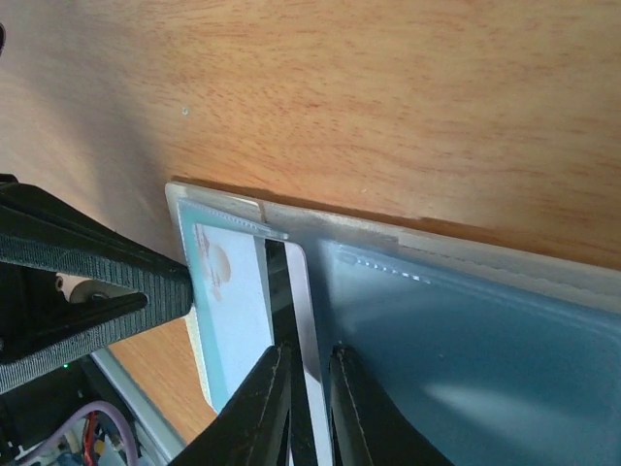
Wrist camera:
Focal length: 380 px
What's the z-distance of the spot at pixel x=341, y=156 from the camera?

The camera is 8.5 centimeters from the spot at pixel x=341, y=156.

Depth comparison between the card holder @ x=467, y=340 and the spot at pixel x=51, y=349: which is farther?

The spot at pixel x=51, y=349 sits farther back.

Quick one: depth of the spot at pixel x=148, y=421?

The spot at pixel x=148, y=421 sits about 28.3 centimeters away.

Find the depth of the spot at pixel x=259, y=376.

Estimated at 7.5 centimeters.

Where along the depth axis is the spot at pixel x=343, y=398, counting from the camera?

7.5 centimeters from the camera.

Is the spot at pixel x=353, y=122 more distant from the camera than 5.6 centimeters? Yes or no?

Yes

